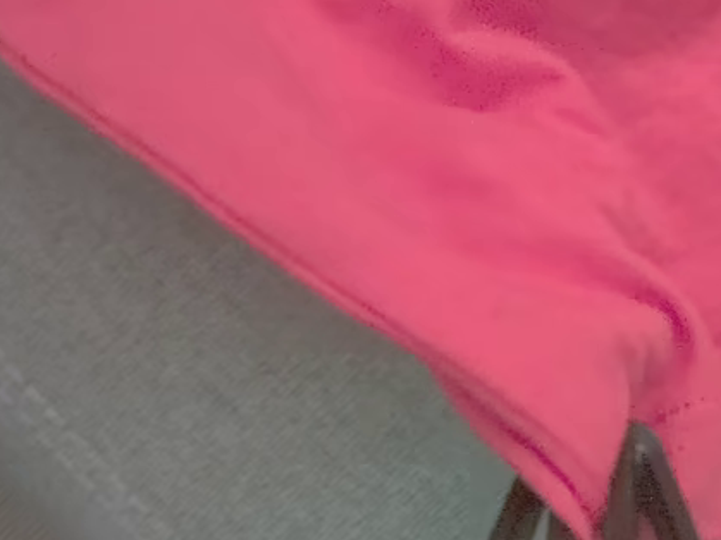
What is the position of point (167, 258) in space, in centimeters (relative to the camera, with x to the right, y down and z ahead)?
(-3.8, -0.2, 19.3)

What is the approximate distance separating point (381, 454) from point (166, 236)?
0.208 ft

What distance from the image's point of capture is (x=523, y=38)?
17.3 cm

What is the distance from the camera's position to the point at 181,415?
0.190 metres

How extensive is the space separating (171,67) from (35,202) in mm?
54

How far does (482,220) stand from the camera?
0.484 feet

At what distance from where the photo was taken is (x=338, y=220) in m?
0.143

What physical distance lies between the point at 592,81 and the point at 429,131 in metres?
0.039

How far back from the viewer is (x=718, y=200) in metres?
0.170

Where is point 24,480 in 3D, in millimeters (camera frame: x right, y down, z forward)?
(-71, 46, 202)

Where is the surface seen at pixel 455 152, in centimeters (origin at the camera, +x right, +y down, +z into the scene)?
(1.7, -2.1, 16.0)

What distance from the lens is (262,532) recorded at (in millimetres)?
184

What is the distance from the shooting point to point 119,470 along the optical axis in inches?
7.63

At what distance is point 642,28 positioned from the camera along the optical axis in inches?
6.92

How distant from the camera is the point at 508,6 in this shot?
0.572 feet

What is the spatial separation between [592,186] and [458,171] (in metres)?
0.026

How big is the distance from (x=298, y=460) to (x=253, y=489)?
0.038 feet
